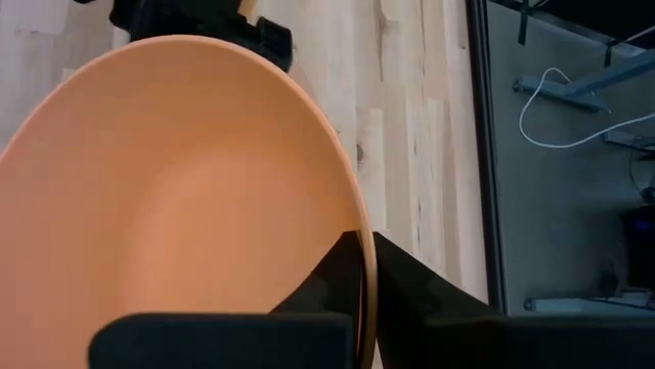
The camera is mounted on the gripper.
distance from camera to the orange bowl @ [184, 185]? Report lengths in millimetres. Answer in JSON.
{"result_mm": 163}
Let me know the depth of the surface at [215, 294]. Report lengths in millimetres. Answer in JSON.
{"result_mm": 155}
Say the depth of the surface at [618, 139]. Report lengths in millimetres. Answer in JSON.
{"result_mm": 2161}
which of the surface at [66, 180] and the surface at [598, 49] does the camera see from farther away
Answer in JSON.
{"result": "surface at [598, 49]"}
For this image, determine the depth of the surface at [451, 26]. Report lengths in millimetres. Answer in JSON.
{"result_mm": 583}
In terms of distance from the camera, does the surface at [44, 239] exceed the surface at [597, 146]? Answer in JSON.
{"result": false}
